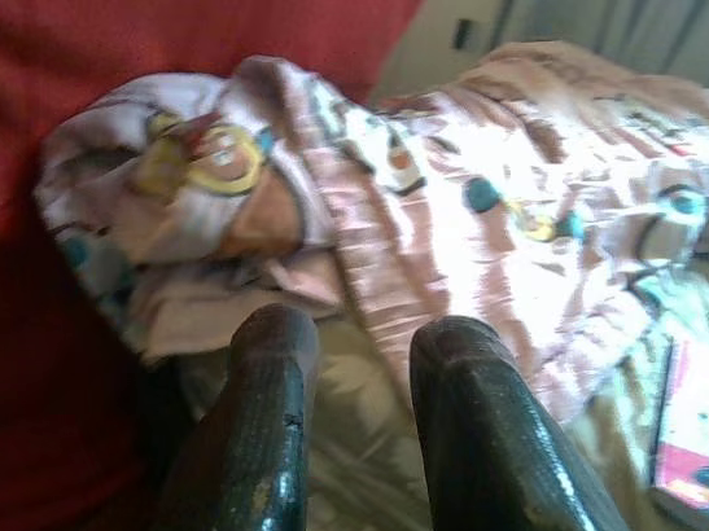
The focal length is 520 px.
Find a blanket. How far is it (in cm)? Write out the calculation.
Position in the image: (510, 197)
Edges: (46, 151), (690, 252)
Size in the image = √((690 − 46)² + (252 − 151)²) = 652 px
True size ≈ 65.6 cm
Depth = focal length × true size / size in the image = 520 × 65.6 / 652 = 52.3 cm
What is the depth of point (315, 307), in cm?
44.1
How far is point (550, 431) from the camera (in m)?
0.06
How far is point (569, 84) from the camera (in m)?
1.12
